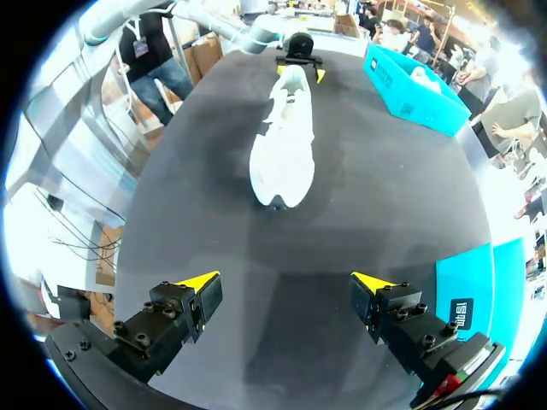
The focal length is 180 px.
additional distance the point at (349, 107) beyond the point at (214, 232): 13 centimetres
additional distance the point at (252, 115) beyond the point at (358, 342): 18 centimetres
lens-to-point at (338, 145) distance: 35 centimetres
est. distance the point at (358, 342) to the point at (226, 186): 35 centimetres
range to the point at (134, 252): 25 centimetres
